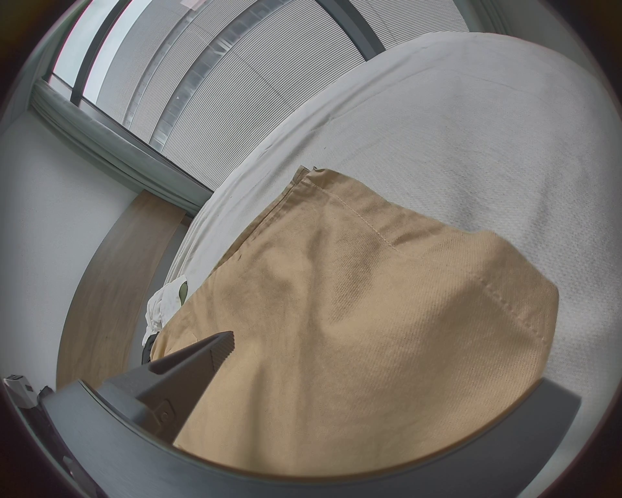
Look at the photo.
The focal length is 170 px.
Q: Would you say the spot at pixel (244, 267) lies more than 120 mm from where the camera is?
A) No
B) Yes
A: B)
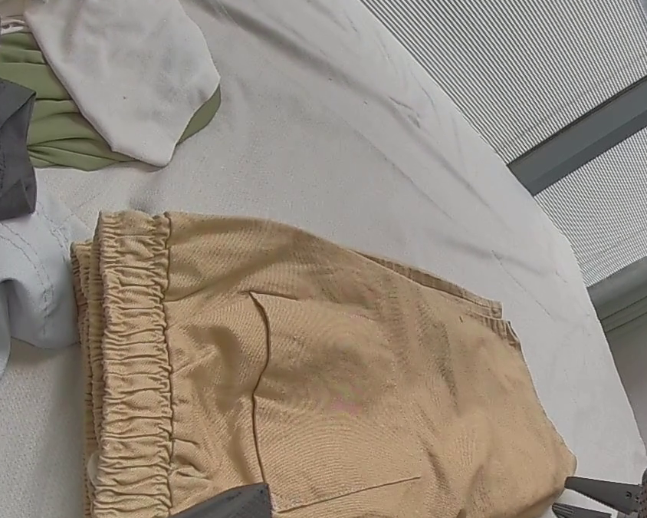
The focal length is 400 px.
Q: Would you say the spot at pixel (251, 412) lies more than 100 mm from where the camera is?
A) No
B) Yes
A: B)
